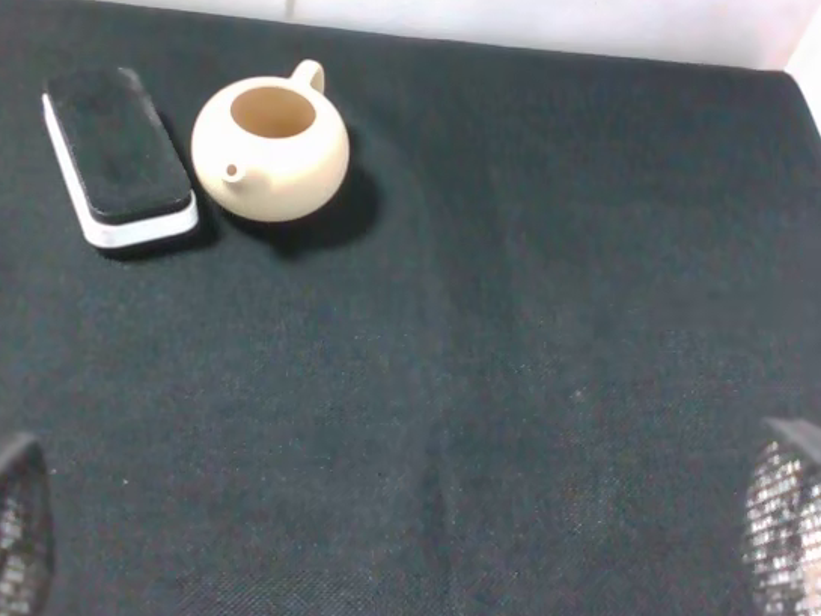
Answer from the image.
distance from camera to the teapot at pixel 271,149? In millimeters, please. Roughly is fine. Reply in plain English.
From the viewpoint of this photo, the teapot at pixel 271,149 is 466mm away.
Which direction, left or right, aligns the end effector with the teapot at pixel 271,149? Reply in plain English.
With the gripper as reference, the teapot at pixel 271,149 sits to the left.
